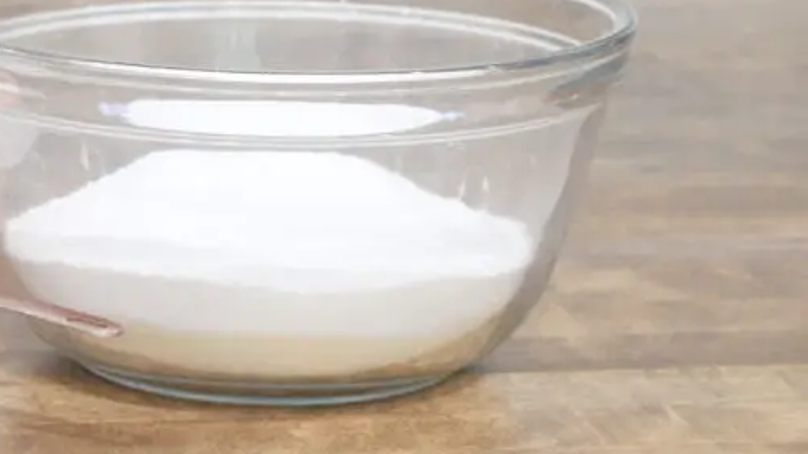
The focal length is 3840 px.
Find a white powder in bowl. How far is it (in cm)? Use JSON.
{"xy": [269, 262], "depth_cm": 103.9}
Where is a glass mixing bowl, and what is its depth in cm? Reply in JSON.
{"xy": [275, 155], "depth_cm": 104.8}
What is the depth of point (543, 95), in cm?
106.3
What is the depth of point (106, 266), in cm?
105.8
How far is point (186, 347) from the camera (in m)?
1.06
